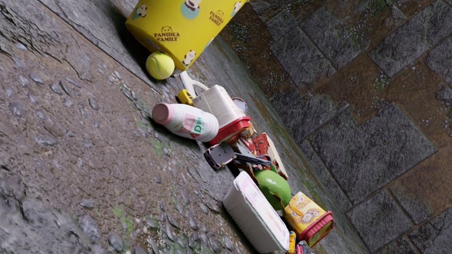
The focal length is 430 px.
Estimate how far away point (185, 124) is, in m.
0.863
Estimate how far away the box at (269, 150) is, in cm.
141.6
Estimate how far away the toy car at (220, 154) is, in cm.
101.7
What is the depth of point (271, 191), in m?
1.076
